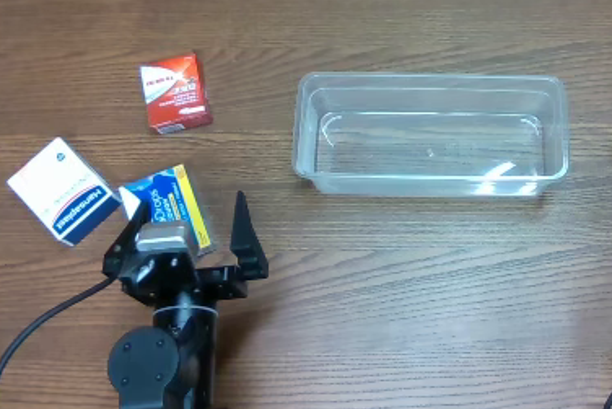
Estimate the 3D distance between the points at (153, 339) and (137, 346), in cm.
1.3
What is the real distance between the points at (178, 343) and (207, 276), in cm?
9.8
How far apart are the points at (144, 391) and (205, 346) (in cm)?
10.3
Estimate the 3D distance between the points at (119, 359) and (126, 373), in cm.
1.3
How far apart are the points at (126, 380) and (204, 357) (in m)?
0.098
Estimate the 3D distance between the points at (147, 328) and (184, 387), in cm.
6.2
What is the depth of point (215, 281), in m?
0.689
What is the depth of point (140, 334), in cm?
59.8
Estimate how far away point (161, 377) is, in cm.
58.2
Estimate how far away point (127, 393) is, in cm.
57.7
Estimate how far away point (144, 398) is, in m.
0.575
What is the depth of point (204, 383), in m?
0.664
